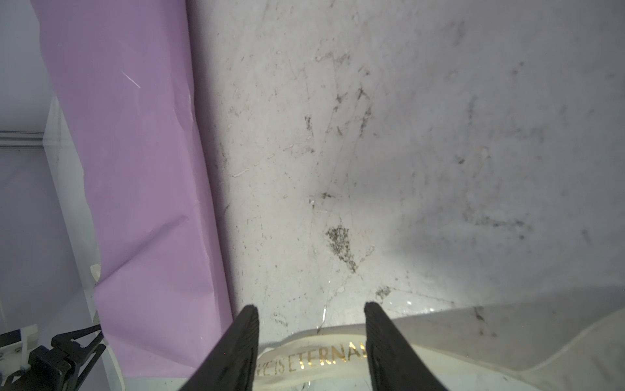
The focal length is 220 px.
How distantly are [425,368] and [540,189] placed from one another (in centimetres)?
7.5

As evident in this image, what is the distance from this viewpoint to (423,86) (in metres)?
0.098

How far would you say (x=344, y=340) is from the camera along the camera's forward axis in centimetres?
14.0

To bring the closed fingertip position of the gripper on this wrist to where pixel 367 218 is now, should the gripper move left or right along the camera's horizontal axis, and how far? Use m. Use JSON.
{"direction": "right", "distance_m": 0.034}

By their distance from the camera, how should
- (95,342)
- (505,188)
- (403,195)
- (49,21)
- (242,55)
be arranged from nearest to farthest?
(505,188) → (403,195) → (242,55) → (49,21) → (95,342)

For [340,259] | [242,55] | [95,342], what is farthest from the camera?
[95,342]

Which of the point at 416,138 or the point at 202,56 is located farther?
the point at 202,56

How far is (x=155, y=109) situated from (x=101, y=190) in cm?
13.3

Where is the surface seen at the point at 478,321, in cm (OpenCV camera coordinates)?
(7.7, 5.6, 9.9)

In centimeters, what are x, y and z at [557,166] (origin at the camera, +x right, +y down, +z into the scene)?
(9.0, -0.8, 8.0)

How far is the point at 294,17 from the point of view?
12.8 cm

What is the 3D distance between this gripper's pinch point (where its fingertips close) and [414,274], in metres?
0.059

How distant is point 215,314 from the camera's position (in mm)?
179

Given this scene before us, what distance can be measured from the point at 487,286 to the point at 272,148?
0.134 meters

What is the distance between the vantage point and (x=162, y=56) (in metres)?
0.150

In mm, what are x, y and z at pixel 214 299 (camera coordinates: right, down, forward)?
(-75, 83, 176)

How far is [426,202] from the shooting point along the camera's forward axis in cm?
10.4

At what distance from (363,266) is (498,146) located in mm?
82

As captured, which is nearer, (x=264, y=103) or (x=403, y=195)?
(x=403, y=195)

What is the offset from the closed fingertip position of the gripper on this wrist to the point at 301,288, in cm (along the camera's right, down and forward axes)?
(-0.4, 1.5, 5.9)

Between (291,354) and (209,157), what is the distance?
161mm

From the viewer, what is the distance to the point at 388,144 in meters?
0.110

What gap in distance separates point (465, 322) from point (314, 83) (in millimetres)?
137

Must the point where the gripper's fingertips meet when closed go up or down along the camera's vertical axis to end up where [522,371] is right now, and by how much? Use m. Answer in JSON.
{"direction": "down", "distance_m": 0.022}

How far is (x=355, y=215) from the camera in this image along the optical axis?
124 millimetres

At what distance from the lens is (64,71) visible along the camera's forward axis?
0.223 metres

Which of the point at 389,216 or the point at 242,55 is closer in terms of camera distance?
the point at 389,216
